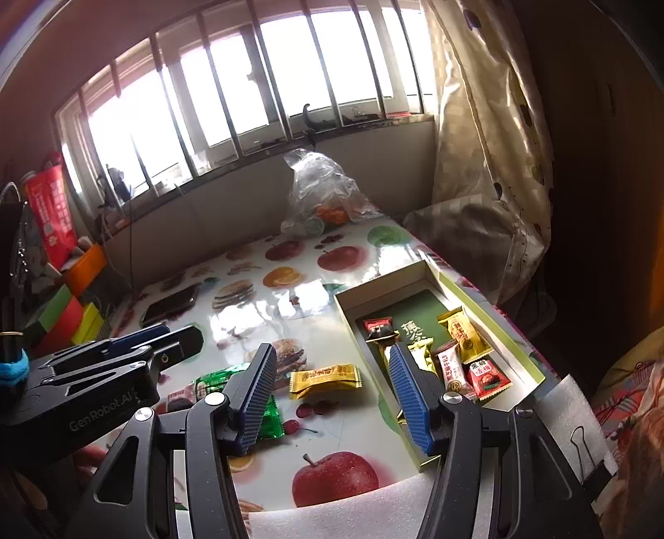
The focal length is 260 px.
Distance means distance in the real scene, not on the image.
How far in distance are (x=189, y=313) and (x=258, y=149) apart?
0.45 m

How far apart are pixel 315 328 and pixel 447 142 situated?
64.0cm

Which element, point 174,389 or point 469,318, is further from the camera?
point 174,389

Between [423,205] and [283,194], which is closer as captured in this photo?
[283,194]

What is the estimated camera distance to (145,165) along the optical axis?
1.699ft

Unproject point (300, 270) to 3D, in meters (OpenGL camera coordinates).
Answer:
(-0.059, 0.023, -0.486)

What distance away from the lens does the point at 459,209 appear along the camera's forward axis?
0.59 m

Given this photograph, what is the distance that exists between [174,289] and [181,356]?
21.38 inches

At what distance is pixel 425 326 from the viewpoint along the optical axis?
30.4 centimetres

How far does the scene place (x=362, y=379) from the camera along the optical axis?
273 mm

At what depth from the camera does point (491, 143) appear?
463 mm

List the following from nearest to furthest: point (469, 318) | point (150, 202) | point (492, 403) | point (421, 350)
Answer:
point (492, 403)
point (421, 350)
point (469, 318)
point (150, 202)

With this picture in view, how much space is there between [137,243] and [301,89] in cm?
65.8

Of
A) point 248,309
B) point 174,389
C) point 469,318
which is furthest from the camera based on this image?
point 248,309

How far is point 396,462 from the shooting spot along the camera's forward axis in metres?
0.19

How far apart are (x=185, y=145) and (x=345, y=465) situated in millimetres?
748

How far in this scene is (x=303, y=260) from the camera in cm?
51.6

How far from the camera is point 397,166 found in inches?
26.80

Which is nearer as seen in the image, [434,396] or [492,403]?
[434,396]

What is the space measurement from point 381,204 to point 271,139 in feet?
1.22

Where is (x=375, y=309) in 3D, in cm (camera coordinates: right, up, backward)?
(6.2, -3.8, -35.1)

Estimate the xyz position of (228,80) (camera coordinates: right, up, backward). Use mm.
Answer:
(-297, 589, -527)

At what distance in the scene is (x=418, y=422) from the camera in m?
0.07
